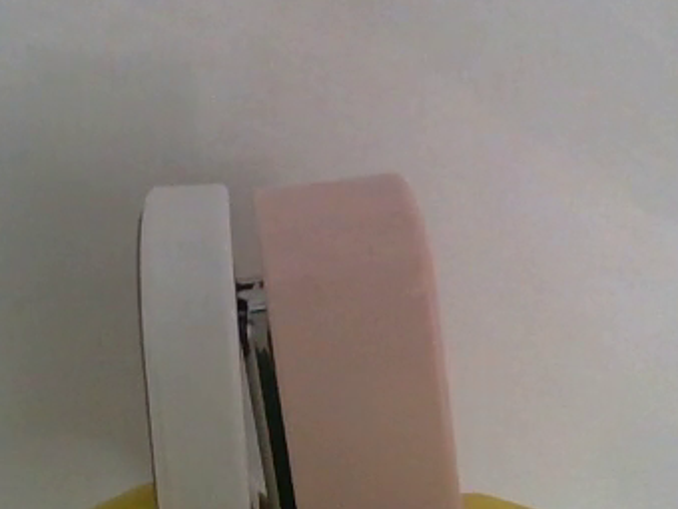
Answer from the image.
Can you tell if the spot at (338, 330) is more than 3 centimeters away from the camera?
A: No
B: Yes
B
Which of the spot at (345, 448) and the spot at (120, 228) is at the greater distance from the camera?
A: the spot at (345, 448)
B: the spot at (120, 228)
B
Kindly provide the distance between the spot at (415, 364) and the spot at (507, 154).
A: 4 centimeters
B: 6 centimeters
B
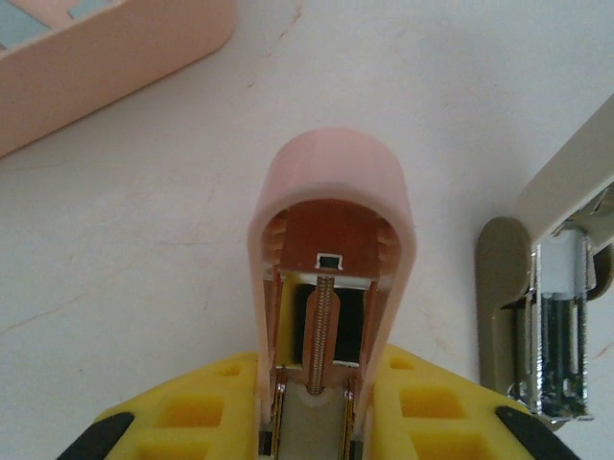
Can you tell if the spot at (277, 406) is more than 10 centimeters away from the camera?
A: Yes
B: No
B
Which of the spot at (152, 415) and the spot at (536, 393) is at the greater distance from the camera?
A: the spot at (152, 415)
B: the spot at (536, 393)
B
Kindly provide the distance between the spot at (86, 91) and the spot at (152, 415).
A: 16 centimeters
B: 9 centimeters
B
